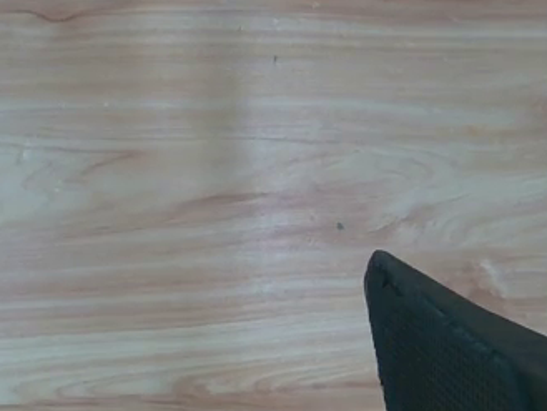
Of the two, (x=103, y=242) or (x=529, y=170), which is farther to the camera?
(x=529, y=170)

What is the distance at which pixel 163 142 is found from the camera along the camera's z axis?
32.0 centimetres

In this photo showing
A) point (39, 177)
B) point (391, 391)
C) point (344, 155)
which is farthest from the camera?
point (344, 155)

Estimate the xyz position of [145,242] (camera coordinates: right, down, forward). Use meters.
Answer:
(-0.060, 0.017, 0.326)

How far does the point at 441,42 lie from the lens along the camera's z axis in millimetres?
332

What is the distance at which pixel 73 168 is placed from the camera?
0.315m

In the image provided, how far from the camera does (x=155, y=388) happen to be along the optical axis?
0.339 metres

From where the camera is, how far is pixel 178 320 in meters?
0.335

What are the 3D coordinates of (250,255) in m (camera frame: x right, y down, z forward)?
(-0.012, 0.023, 0.335)

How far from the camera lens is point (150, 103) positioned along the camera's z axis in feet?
1.036

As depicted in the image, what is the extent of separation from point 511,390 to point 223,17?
254 mm

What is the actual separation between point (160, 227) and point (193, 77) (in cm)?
7.0

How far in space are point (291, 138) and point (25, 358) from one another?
16.1cm

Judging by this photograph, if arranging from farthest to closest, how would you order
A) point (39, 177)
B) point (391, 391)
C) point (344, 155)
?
point (344, 155) > point (39, 177) > point (391, 391)

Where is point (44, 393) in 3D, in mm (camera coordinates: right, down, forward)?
(-109, 89, 332)

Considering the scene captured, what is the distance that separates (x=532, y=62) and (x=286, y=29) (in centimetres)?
11.4

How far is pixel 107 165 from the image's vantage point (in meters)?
0.318

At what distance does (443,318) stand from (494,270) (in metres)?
0.258

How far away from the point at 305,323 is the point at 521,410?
26.1 centimetres

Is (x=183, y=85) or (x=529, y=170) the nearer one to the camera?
(x=183, y=85)

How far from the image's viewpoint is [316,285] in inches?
13.48

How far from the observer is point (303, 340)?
1.135 feet
